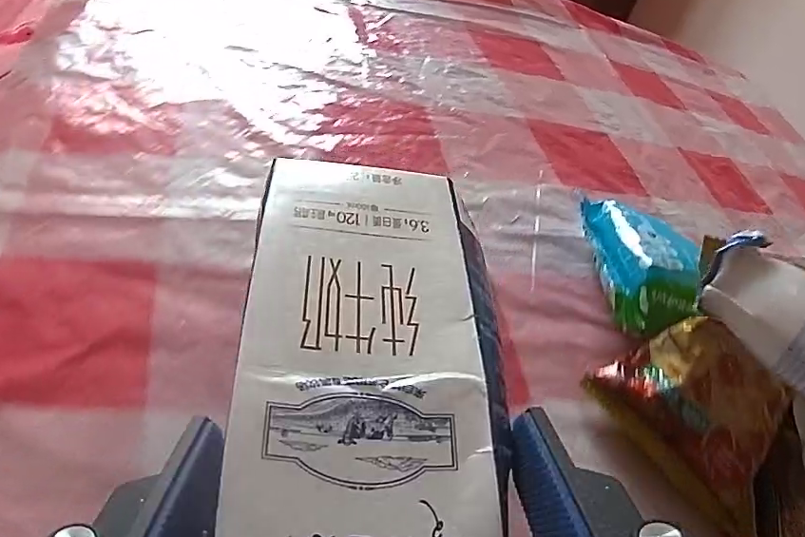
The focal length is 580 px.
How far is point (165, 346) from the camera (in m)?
0.160
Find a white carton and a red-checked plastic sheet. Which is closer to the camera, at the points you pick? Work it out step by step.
White carton: at (363, 502), depth ≈ 10.1 cm
Red-checked plastic sheet: at (72, 296), depth ≈ 16.3 cm
Comparison: 10.1 < 16.3
Closer: white carton
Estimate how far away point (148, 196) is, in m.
0.198
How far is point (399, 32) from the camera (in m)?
0.336
